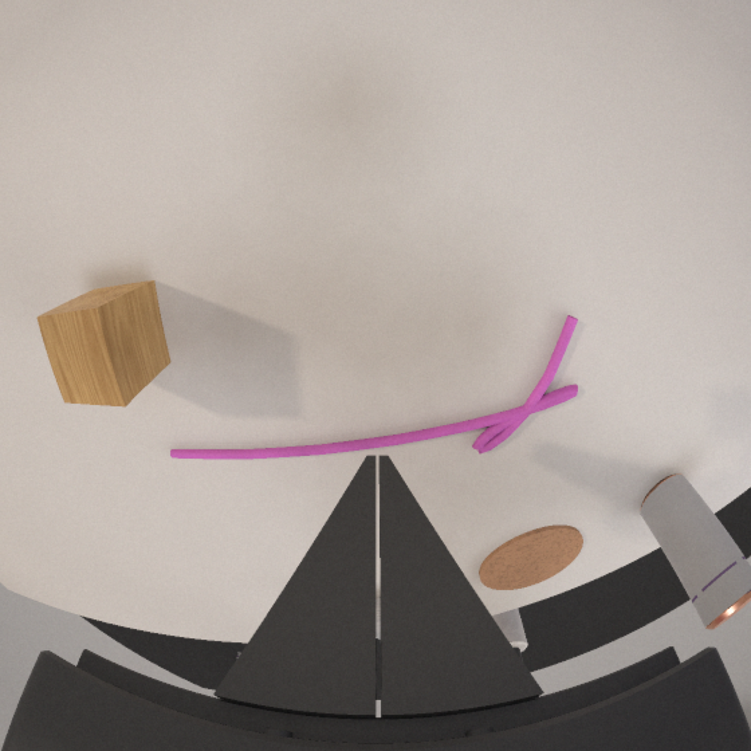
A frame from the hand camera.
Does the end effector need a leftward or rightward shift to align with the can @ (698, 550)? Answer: right
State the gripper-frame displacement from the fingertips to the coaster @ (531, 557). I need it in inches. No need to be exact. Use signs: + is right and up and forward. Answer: [+5, -6, +2]
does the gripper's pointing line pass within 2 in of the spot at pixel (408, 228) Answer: No
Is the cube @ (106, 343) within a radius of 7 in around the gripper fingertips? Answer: Yes
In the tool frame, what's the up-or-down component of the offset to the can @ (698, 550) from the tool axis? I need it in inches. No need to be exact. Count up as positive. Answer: -4
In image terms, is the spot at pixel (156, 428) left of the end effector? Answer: Yes
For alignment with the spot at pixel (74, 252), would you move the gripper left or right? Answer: left
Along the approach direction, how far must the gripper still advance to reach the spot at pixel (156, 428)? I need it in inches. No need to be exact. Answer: 2
